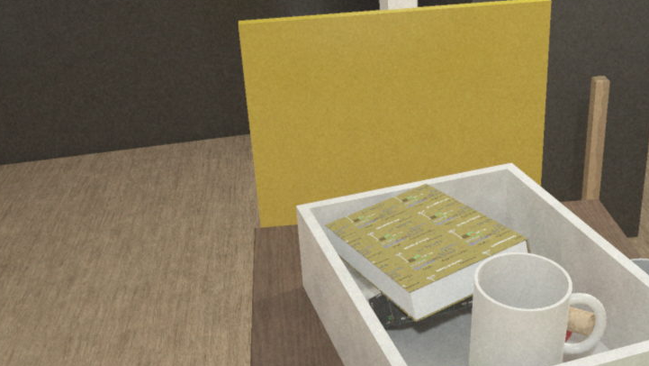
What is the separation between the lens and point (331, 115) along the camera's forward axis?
1.531 meters

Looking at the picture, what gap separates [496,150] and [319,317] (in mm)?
665

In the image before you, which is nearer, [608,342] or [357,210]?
[608,342]

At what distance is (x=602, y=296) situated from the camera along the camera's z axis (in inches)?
37.29

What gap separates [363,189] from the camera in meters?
1.602

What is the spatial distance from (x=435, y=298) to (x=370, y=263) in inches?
3.78

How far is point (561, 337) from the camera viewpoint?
79.3 centimetres

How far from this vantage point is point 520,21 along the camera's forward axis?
147.2 centimetres

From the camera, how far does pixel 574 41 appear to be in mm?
2593

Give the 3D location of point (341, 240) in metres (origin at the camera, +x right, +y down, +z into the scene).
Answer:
(0.020, 0.067, 0.993)

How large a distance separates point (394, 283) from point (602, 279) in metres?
0.245

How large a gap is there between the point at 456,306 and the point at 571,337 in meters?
0.152

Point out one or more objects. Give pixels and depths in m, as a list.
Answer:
- book (421,248): 0.919 m
- mug (521,330): 0.770 m

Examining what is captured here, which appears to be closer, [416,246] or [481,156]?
[416,246]

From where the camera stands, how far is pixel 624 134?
2.745 metres

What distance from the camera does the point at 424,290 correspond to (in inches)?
33.55

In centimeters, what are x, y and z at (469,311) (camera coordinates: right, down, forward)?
(17.8, 15.7, 103.7)

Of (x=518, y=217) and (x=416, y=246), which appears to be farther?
(x=518, y=217)
